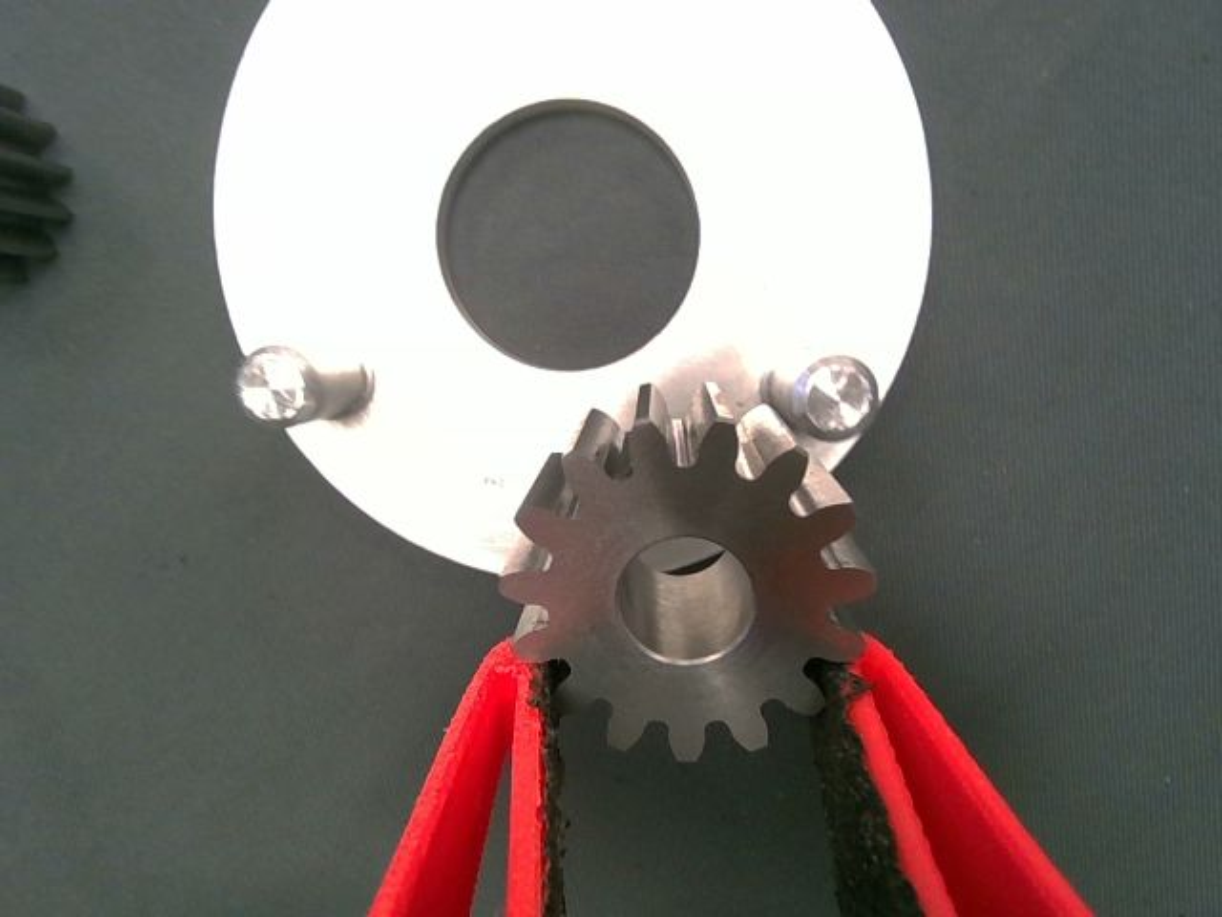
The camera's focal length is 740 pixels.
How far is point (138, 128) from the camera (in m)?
0.14
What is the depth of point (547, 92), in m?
0.14
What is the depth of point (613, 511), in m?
0.08
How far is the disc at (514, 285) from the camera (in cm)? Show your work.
True span ~ 13.5 cm
Edge pixels: (222, 285), (923, 285)
Apparent span = 923 - 222 = 701 px
Distance = focal length * true span / apparent span = 740 * 13.5 / 701 = 14.3 cm
